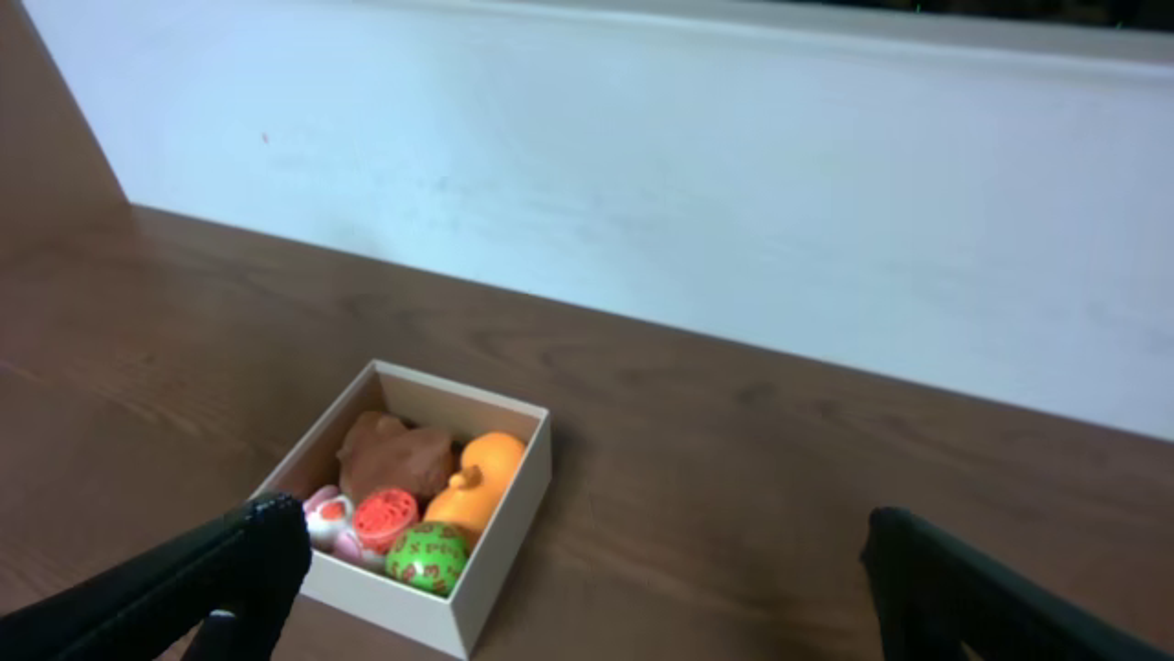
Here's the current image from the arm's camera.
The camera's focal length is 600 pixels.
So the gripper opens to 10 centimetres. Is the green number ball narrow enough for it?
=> Yes
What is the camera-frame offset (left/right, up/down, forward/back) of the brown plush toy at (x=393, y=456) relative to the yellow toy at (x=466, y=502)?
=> 6.8 centimetres left; 3.3 centimetres up; 2.3 centimetres forward
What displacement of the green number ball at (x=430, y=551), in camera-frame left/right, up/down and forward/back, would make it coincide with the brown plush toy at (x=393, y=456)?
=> 5.2 centimetres left; 5.2 centimetres up; 8.2 centimetres forward
